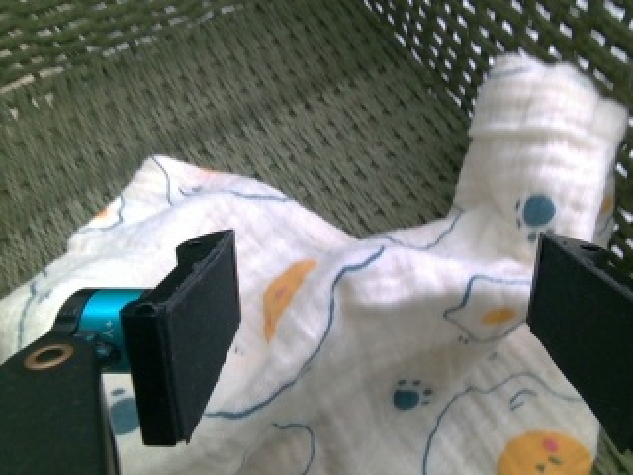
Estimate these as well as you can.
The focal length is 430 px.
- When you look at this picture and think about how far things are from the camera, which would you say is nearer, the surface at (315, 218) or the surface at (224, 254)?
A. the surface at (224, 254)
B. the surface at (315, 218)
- A
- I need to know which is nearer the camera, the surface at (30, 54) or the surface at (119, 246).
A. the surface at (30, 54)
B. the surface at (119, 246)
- B
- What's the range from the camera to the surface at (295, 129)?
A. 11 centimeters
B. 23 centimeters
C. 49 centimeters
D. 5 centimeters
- B
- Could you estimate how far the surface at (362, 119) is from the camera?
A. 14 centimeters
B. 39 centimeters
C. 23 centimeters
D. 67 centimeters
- C
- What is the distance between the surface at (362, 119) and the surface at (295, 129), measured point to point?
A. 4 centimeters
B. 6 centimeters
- A
